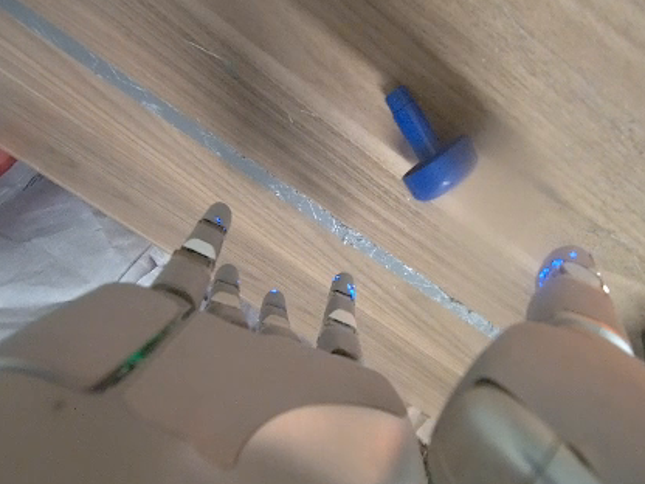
Going straight from the blue peg toy at pixel <427, 146> to the surface at <196, 118> covers 156 mm.
From the lens, the surface at <638, 67> is about 125 mm away.
The straight-line distance between the surface at <644, 236> and the surface at <56, 76> is 383 mm.
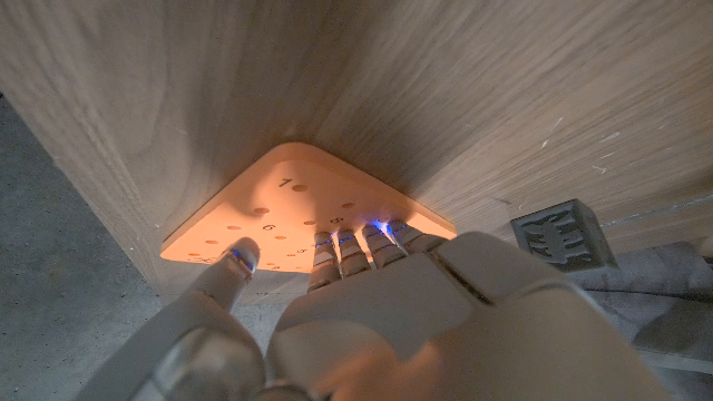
Going straight from the surface at <178, 123> to the surface at <432, 66> covers 76 mm.
From the lens, the surface at <121, 167> is about 94 mm away.
The straight-line distance between the surface at <627, 100> and the surface at <618, 51> is 22 mm.
